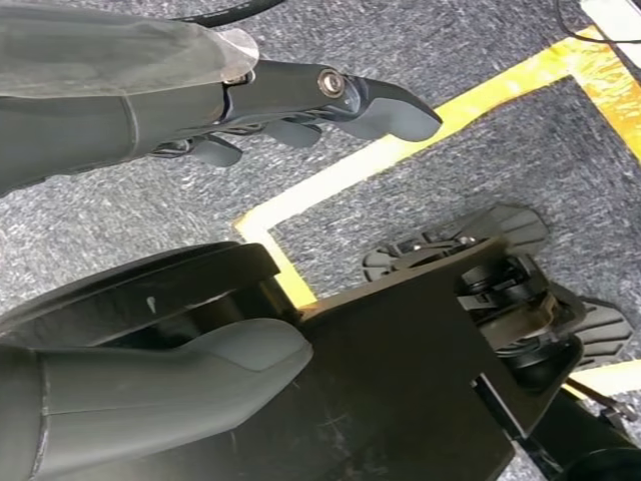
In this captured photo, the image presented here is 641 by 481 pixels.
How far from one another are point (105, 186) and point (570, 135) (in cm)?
59.2

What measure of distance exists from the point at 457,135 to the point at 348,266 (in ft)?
0.70

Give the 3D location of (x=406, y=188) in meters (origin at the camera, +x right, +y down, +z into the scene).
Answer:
(0.108, -0.066, 0.559)

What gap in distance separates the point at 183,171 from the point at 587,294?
54.3 cm

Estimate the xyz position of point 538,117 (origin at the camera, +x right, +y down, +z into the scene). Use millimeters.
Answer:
(266, -150, 543)

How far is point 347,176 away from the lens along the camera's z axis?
1.814 ft

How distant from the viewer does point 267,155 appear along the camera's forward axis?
1.794 feet

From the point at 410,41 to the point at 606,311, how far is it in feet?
1.40

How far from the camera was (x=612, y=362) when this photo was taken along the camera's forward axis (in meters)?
0.59

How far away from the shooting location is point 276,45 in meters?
0.56

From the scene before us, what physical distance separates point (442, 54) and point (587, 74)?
0.579ft

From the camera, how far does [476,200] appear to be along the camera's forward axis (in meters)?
0.56

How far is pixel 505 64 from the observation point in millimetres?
538

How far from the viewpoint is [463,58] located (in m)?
0.54

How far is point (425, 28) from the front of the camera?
1.765 feet

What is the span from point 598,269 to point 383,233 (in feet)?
0.91

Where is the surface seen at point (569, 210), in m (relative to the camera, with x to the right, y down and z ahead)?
(0.311, -0.037, 0.555)

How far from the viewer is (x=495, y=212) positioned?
55.6 cm
